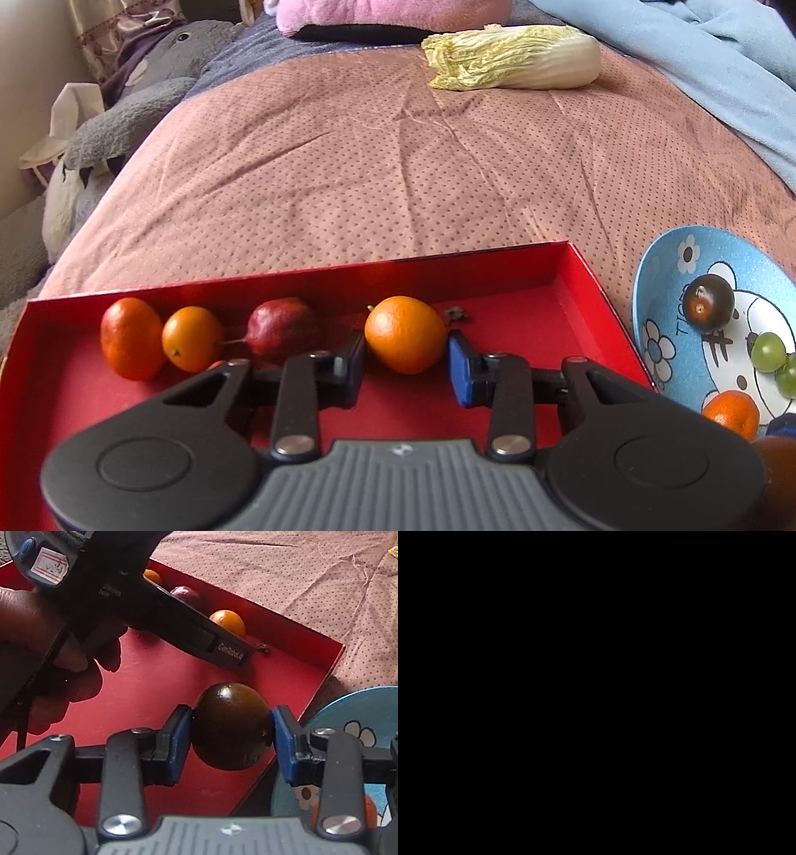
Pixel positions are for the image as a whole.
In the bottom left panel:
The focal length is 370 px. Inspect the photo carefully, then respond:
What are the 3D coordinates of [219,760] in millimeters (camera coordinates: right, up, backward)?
(7, -26, -138)

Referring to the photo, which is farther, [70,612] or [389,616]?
[389,616]

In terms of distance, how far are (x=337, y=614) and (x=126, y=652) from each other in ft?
0.679

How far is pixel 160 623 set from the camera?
0.565ft

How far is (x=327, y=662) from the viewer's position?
295 mm

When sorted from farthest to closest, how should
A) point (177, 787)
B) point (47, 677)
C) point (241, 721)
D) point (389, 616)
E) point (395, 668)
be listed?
1. point (389, 616)
2. point (395, 668)
3. point (177, 787)
4. point (47, 677)
5. point (241, 721)

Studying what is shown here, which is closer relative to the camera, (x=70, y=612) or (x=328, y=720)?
(x=70, y=612)

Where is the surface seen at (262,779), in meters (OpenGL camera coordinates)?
(0.035, -0.050, -0.206)

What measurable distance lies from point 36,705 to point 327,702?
207mm

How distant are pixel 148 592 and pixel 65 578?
1.60 inches

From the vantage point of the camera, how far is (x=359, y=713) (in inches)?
9.97

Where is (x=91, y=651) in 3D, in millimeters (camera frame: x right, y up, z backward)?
(-61, 22, -204)

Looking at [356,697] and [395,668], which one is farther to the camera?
[395,668]

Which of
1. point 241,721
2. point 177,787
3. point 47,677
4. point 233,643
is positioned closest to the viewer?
point 241,721

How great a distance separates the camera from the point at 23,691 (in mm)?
173

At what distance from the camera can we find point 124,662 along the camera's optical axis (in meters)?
0.305

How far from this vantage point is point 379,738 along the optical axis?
25.4 cm

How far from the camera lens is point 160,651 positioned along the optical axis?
1.030 ft

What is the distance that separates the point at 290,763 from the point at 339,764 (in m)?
0.021

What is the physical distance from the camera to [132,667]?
0.991 feet

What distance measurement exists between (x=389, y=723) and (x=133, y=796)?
240 mm

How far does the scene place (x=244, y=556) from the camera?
0.419 metres

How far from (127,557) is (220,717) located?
0.243 ft
